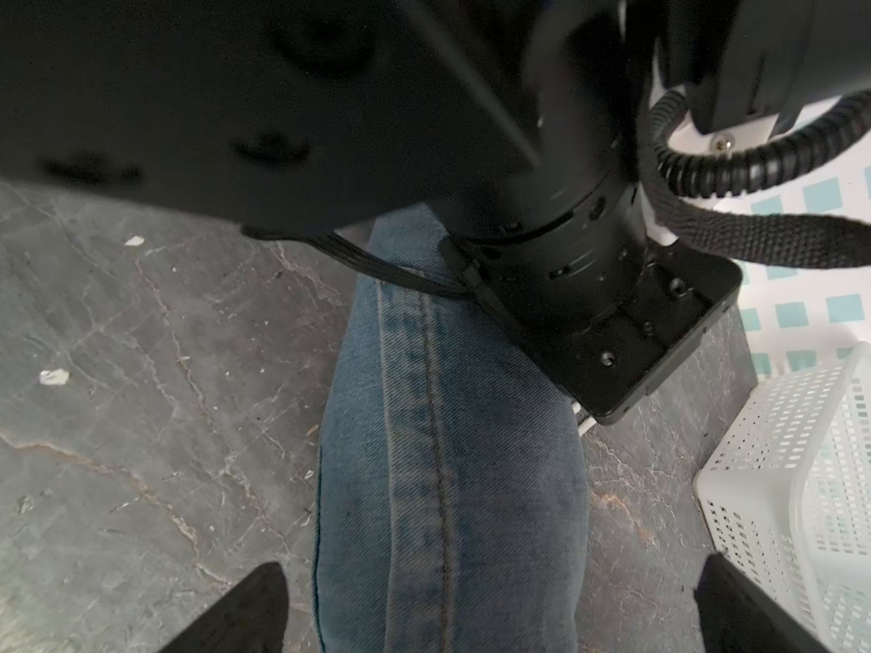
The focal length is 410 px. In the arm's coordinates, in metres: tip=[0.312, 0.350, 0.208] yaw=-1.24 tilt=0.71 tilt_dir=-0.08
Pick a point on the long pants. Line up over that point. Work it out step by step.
Long pants: pixel (448, 478)
Going straight down, the gripper lands at: (395, 493)
Gap right in the picture ≈ 0.002 m
Gap up in the picture ≈ 0.021 m
Picture right, in the arm's axes = (cos(yaw), sin(yaw)) = (cos(-1.24), sin(-1.24)) = (0.325, -0.946)
Picture up, in the arm's axes = (-sin(yaw), cos(yaw)) = (0.946, 0.325)
Move = gap right × picture right + gap up × picture up = 0.002 × (0.325, -0.946) + 0.021 × (0.946, 0.325) = (0.021, 0.005) m
New position = tip + move = (0.312, 0.350) + (0.021, 0.005) = (0.333, 0.355) m
Length of the move = √(0.021² + 0.005²) = 0.022 m
Lined up before the move (within 0.02 m)? 0.022 ≥ 0.02, so no
